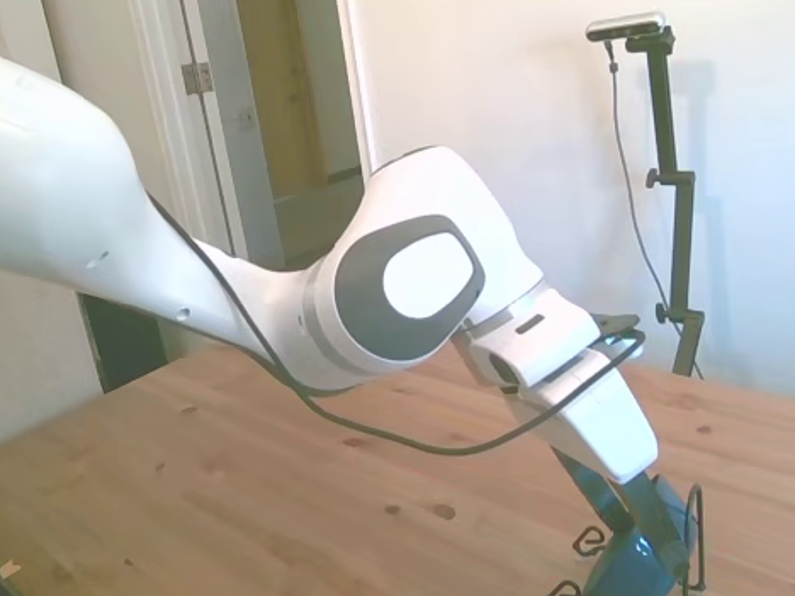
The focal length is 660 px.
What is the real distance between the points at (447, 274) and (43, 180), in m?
0.232
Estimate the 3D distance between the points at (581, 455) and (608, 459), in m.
0.051
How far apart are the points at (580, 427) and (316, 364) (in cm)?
17.7
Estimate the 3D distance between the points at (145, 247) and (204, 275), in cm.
5.1
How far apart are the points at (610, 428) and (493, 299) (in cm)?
11.3
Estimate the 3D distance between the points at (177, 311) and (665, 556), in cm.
37.2
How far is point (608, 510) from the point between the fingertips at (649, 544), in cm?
4.4
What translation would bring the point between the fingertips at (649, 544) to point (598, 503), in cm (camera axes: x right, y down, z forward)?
-2.8, -1.5, 3.8
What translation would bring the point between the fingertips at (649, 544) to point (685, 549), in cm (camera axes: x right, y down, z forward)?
0.8, -1.9, -4.6
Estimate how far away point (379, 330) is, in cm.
39.8
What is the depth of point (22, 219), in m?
0.327
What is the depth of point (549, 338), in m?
0.425
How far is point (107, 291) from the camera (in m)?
0.413
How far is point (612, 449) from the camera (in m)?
0.404
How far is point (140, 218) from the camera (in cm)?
41.4
